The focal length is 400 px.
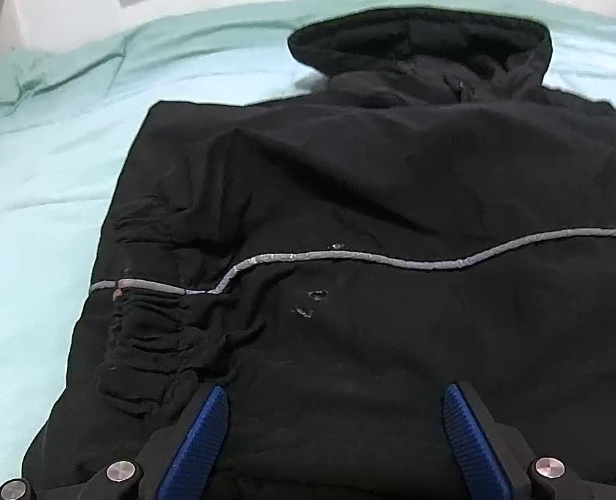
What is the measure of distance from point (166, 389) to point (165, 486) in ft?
0.198

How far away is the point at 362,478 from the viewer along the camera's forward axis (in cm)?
9.9

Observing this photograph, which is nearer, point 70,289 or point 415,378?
point 415,378

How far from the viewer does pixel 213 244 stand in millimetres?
173

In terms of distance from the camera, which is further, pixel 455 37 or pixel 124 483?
pixel 455 37

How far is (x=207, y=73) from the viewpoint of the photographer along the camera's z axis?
0.534 meters

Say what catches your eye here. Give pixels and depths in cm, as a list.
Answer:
- large black hooded jacket (444, 205): 17.4 cm

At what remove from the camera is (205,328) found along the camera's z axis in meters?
0.147

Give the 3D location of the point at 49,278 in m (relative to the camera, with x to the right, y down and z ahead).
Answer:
(-0.161, 0.014, 0.212)

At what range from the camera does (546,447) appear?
0.326 ft

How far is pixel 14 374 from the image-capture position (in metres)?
0.164

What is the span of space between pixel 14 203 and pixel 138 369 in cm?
28.7

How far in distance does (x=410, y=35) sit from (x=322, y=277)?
36.1 cm

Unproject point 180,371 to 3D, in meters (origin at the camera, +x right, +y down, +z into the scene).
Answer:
(-0.045, 0.042, 0.131)

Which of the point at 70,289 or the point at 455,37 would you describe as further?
the point at 455,37

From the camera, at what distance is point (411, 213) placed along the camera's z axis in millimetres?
173

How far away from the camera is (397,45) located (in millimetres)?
398

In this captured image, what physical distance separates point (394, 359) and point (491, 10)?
762 millimetres
